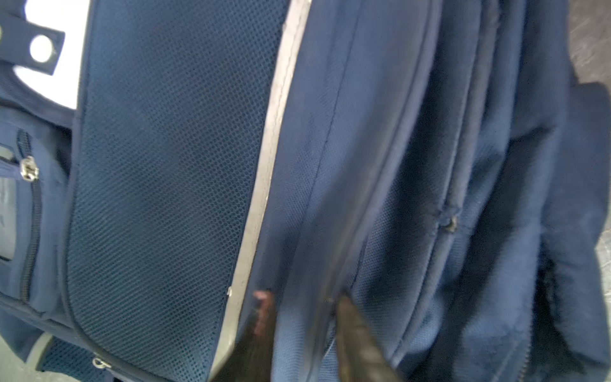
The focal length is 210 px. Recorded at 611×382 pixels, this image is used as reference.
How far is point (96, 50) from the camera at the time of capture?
0.324ft

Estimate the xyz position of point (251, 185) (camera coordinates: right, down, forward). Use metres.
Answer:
(-0.023, 0.001, 0.092)

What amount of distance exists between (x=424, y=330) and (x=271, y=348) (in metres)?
0.07

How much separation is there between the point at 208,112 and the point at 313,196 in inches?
2.22

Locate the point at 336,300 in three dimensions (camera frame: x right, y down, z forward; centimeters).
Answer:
(1.2, 4.2, 8.1)

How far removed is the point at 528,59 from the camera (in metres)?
0.07

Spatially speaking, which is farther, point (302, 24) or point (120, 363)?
point (120, 363)

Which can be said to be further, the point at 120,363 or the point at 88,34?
the point at 120,363

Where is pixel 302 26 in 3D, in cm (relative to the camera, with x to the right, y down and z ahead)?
(0.0, -5.0, 7.2)

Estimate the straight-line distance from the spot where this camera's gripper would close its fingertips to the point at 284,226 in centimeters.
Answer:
3.4

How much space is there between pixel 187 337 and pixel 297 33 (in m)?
0.14

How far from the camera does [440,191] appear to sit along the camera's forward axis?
0.249ft

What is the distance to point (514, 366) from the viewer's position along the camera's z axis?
0.258 ft

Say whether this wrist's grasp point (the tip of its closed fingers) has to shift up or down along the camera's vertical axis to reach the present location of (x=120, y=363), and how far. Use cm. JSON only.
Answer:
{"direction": "down", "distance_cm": 4.5}

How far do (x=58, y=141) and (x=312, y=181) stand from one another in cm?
14.4

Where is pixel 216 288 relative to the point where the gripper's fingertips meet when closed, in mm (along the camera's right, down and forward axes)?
(-42, -2, 11)

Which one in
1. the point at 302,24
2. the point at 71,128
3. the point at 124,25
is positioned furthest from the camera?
the point at 71,128

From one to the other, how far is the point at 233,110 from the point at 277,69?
0.080 ft

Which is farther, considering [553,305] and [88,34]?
[88,34]

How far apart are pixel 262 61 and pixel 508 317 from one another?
0.408 feet

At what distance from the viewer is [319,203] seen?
92 millimetres

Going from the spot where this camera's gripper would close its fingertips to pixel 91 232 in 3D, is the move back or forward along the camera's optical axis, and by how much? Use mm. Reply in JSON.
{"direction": "forward", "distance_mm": 21}

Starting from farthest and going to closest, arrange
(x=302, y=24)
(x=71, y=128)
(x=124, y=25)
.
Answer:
(x=71, y=128) → (x=124, y=25) → (x=302, y=24)

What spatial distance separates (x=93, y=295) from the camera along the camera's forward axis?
0.395 feet

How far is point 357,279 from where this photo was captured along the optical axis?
0.10 meters

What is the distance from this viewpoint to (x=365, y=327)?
6.8 cm

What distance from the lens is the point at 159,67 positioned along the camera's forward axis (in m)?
0.09
